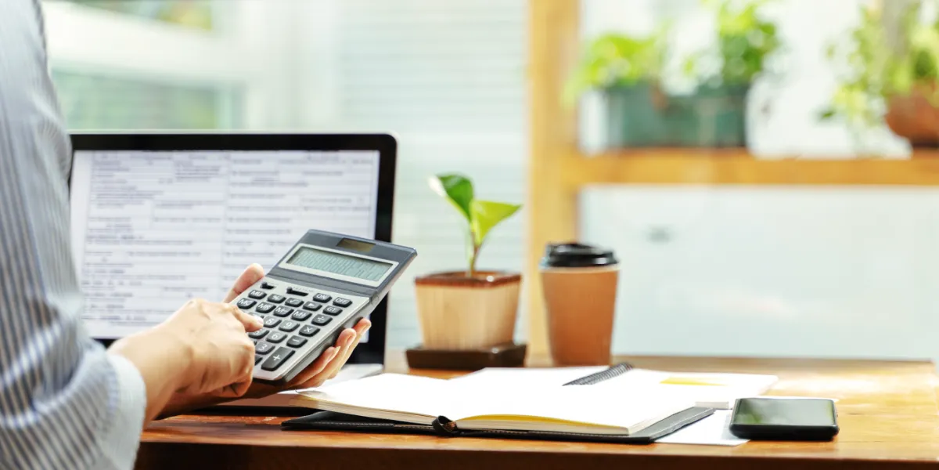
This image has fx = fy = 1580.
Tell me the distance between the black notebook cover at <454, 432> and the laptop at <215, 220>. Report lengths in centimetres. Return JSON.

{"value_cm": 39.0}

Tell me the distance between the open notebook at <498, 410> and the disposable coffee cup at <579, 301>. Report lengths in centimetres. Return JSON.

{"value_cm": 32.4}

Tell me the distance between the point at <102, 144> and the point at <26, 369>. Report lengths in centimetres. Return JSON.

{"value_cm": 54.5}

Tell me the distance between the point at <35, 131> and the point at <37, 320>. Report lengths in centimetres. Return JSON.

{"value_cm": 10.9}

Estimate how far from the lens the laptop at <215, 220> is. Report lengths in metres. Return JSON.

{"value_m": 1.377}

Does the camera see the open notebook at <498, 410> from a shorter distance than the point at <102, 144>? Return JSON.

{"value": true}

